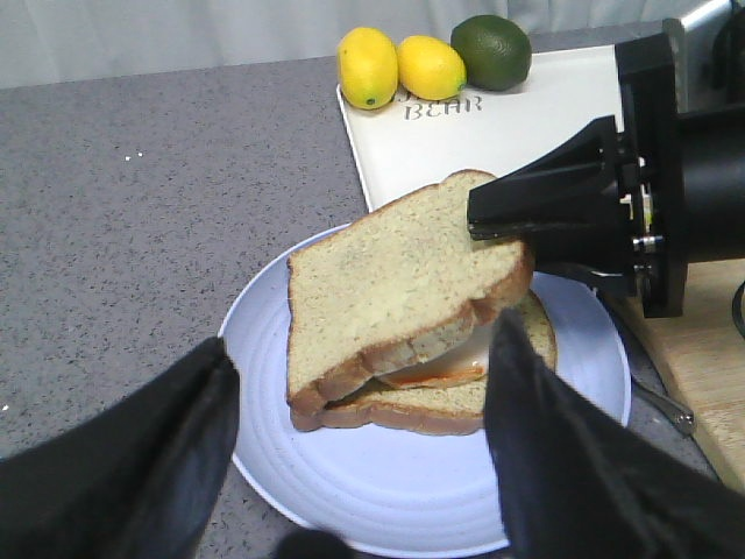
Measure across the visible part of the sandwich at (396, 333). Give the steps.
True span: about 13.3 cm
Edges: (288, 385), (533, 268)
Span in the image = sqrt((533 - 288)^2 + (385 - 268)^2) = 272 px
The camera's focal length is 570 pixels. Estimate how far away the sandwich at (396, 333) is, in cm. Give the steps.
Distance = focal length * true span / span in the image = 570 * 13.3 / 272 = 27.9 cm
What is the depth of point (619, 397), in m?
0.29
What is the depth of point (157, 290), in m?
0.40
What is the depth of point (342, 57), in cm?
55.4
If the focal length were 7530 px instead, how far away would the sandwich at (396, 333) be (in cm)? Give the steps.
Distance = focal length * true span / span in the image = 7530 * 13.3 / 272 = 368.2 cm
